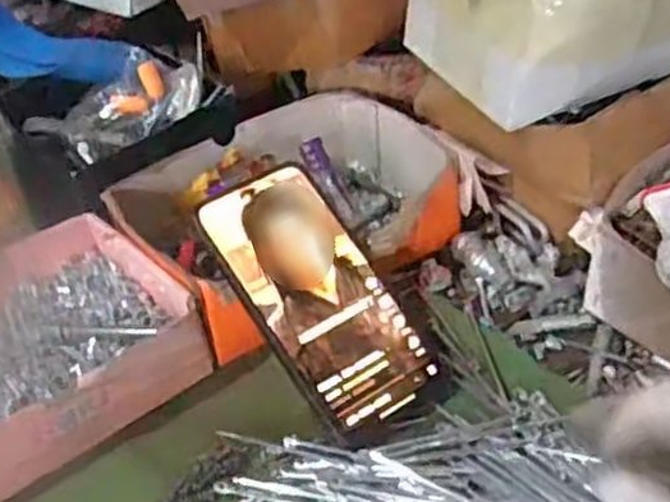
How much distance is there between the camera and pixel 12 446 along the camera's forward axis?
1.384 ft

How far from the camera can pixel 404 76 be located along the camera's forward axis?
2.048 feet

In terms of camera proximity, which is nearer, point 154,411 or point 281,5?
point 154,411

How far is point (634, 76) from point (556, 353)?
0.16m

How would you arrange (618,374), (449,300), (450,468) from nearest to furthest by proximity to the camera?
(450,468) < (618,374) < (449,300)

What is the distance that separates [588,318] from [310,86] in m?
0.30

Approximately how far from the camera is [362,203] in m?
0.59

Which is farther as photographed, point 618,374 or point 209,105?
point 209,105

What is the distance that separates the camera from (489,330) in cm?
50.0

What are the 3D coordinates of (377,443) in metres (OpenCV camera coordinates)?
(0.022, 0.100, 0.437)

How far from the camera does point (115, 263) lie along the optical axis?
0.53 m

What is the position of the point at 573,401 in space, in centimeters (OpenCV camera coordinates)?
(12.6, 8.0, 45.1)

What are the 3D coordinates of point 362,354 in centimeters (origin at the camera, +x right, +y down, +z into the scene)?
(1.5, 5.6, 45.7)

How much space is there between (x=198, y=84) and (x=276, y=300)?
20.1cm

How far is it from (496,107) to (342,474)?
21.5 centimetres

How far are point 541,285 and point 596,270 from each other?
0.05 metres

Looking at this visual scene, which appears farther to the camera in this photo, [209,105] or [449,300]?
[209,105]

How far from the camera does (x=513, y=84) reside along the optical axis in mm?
459

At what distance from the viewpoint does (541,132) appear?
48.6 centimetres

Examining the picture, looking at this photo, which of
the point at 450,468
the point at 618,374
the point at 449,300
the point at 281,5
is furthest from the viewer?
the point at 281,5

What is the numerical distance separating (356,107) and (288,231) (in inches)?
6.51

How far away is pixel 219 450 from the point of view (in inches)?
17.53

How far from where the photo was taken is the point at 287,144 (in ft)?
2.03
